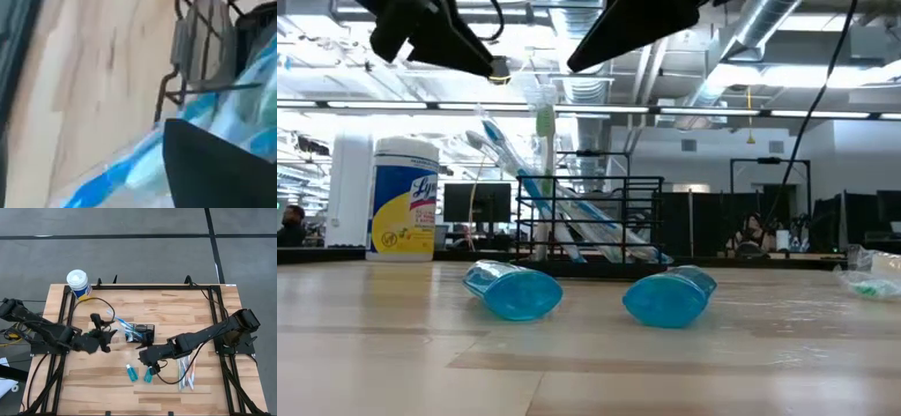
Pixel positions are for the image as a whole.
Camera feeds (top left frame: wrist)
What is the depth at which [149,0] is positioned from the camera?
458 millimetres

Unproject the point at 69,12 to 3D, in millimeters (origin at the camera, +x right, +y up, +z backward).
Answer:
(-87, 116, -534)

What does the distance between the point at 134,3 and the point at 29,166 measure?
210mm

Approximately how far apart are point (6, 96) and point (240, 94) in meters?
0.356

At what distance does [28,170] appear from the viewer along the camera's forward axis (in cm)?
45.6

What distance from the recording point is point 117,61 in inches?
17.66

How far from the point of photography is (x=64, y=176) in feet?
1.387

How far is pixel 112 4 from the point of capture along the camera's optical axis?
49.2 centimetres

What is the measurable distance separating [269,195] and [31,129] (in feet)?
1.419

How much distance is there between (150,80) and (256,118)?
0.657ft

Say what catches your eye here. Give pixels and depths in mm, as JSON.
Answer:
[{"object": "wrapped blue toothbrush", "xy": [248, 100], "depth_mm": 232}]

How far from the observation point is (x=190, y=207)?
97 mm

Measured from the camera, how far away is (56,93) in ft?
1.587

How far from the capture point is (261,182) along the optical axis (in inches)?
3.09

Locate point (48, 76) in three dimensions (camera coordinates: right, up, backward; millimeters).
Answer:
(-108, 33, -505)
